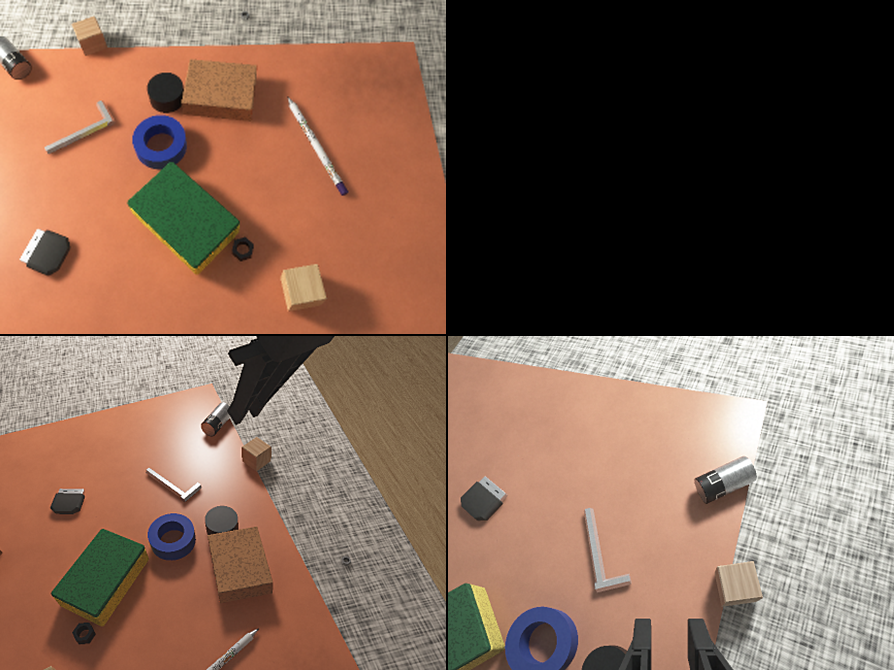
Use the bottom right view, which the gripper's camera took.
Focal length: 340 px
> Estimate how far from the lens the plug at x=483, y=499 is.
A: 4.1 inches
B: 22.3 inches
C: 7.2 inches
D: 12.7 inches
D
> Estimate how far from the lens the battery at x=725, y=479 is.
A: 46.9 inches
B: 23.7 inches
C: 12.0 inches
C
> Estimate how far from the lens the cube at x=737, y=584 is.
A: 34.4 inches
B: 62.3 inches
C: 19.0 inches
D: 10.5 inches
D
